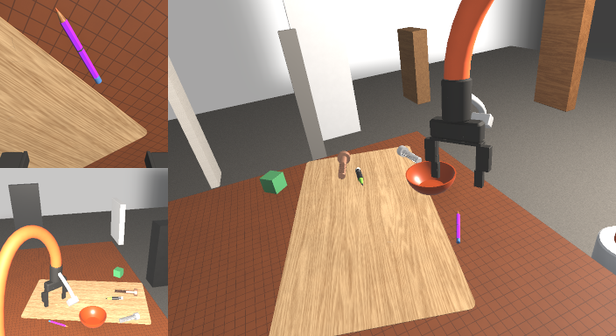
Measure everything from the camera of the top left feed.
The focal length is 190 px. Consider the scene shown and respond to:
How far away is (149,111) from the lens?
27.5 cm

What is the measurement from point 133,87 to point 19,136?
0.187m

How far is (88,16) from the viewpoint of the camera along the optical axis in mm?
183

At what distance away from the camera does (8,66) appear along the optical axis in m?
0.215

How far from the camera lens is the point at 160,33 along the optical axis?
0.197 m

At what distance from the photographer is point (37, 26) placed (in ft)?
0.617

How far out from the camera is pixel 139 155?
1.154ft

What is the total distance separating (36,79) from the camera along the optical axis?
0.749 ft

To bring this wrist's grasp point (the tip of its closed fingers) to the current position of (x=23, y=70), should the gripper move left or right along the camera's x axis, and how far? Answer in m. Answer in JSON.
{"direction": "left", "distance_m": 0.070}

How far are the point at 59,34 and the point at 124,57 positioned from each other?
75mm

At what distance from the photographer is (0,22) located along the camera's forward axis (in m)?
0.183

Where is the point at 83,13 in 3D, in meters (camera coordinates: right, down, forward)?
(0.000, -0.066, 0.181)

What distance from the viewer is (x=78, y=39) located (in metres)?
0.194

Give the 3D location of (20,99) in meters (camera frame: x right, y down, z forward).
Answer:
(-0.081, 0.020, 0.249)

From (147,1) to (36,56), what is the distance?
0.400 feet

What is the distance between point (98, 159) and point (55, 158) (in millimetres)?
77

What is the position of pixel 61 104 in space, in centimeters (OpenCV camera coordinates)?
(-3.0, 2.7, 25.7)

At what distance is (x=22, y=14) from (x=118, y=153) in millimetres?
274

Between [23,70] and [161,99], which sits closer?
[23,70]

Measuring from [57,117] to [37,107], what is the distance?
32mm

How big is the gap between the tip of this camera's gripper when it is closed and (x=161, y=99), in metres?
0.174
